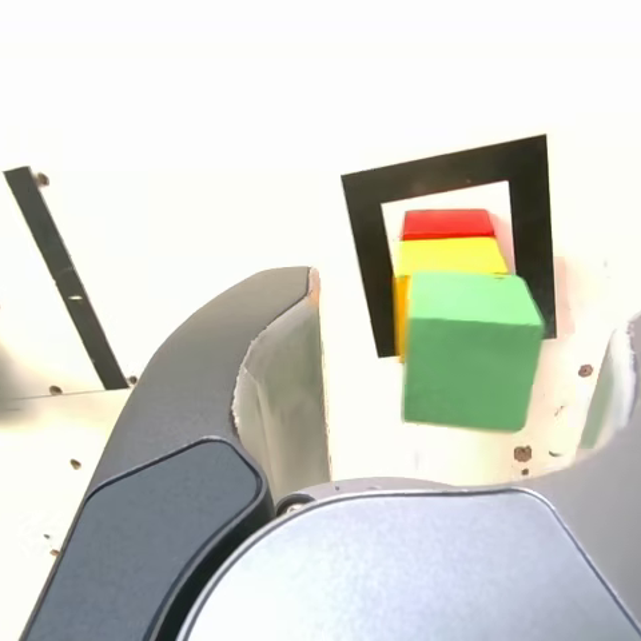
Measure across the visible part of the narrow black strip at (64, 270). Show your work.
Actual size ~ 14.9 cm
Edges: (17, 169), (120, 389)
Size in pixels = sqrt((120 - 17)**2 + (389 - 169)**2) = 243 px
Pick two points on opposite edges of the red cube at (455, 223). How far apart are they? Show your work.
Actual size ~ 4.0 cm
Edges: (403, 225), (493, 223)
Size in pixels = sqrt((493 - 403)**2 + (225 - 223)**2) = 90 px
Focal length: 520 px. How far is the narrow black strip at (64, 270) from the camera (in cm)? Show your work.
Depth = focal length * actual size / size in pixels = 520 * 14.9 / 243 = 31.9 cm
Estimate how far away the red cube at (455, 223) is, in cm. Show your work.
Depth = focal length * actual size / size in pixels = 520 * 4.0 / 90 = 23.1 cm
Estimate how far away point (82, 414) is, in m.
0.369
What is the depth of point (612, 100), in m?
0.224
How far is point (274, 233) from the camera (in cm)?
28.1
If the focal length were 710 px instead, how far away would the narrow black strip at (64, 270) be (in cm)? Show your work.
Depth = focal length * actual size / size in pixels = 710 * 14.9 / 243 = 43.5 cm
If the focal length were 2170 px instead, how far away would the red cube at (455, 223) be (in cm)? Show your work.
Depth = focal length * actual size / size in pixels = 2170 * 4.0 / 90 = 96.4 cm
